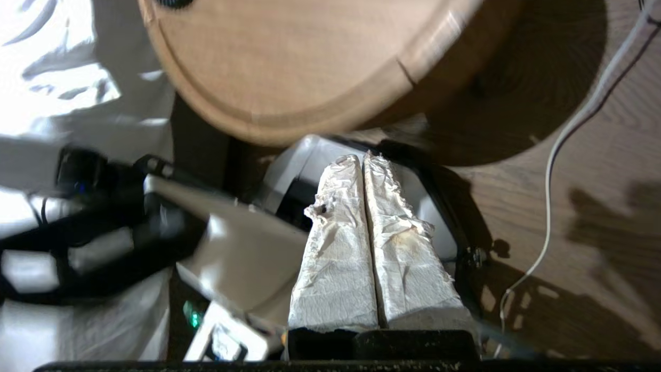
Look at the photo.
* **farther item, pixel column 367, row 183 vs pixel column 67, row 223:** Pixel column 67, row 223
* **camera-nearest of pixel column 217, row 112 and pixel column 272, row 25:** Pixel column 272, row 25
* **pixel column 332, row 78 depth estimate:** 11.3 inches
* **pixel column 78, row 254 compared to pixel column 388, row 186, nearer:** Pixel column 388, row 186
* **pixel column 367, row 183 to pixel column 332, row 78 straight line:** 8.0 inches
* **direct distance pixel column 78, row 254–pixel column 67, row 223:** 1.1 inches
